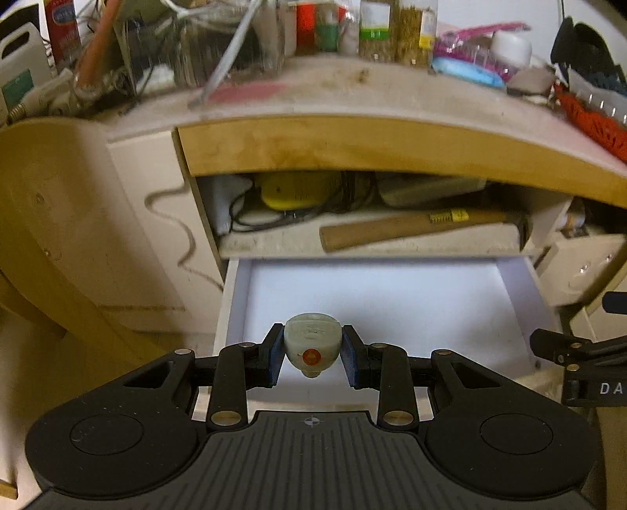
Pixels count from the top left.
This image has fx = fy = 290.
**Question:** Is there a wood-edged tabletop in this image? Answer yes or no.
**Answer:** Yes

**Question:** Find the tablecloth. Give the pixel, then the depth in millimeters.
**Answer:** I'd need a view that shows the tablecloth, and this one doesn't.

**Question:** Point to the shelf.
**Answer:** 274,241

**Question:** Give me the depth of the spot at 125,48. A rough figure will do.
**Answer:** Somewhere near 196 millimeters.

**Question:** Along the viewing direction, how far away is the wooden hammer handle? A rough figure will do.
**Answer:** Around 330 millimeters.

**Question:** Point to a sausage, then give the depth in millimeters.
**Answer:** I can't spot any sausage.

